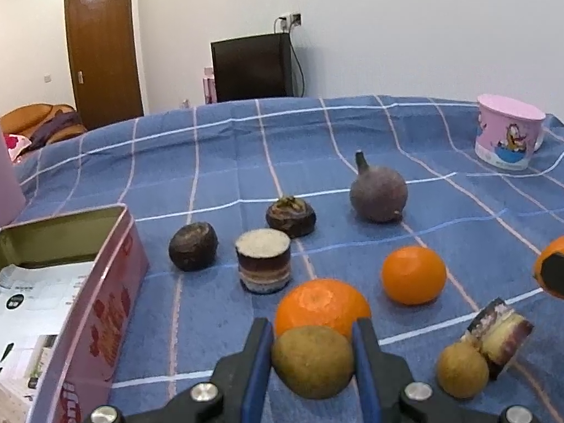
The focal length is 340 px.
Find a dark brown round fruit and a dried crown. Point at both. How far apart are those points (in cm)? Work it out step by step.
Dark brown round fruit: at (193, 245), depth ≈ 22.1 cm
Dried crown: at (291, 215), depth ≈ 25.7 cm
Difference in the image plane ≈ 6.9 cm
Depth difference = 25.7 − 22.1 = 3.6 cm
Total distance = √(difference in the image plane² + depth difference²) = √(6.9² + 3.6²) = 7.8 cm
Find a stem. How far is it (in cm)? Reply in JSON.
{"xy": [361, 163], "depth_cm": 26.8}
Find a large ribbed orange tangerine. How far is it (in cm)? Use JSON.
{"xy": [322, 310], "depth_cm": 15.0}
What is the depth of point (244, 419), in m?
0.07
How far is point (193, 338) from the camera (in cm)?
17.5
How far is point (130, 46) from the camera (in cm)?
330.3
